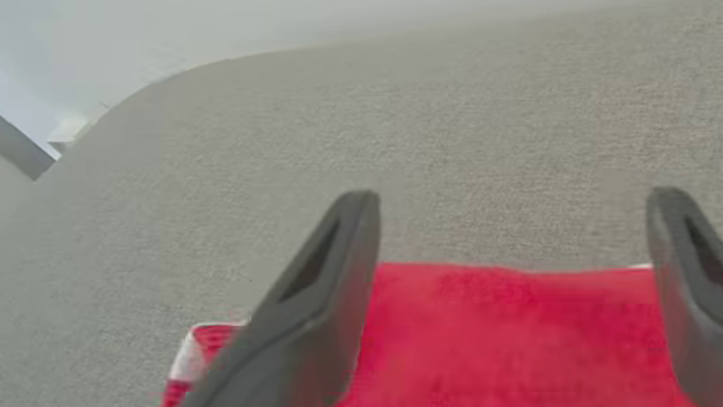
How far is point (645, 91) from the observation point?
8.84 inches

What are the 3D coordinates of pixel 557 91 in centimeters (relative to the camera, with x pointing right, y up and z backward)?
(7.4, 4.2, -24.9)

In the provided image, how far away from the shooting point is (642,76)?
9.09 inches

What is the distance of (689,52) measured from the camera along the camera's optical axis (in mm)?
228

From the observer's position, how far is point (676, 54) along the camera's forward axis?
231mm

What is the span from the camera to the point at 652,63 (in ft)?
0.763

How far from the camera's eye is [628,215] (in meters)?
0.191

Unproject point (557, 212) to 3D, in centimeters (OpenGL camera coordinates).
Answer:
(6.0, -0.4, -20.6)

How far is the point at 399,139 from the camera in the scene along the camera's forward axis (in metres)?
0.288

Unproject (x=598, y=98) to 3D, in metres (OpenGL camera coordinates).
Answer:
(0.085, 0.038, -0.234)

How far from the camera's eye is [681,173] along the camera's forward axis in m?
0.190

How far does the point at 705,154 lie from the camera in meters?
0.191
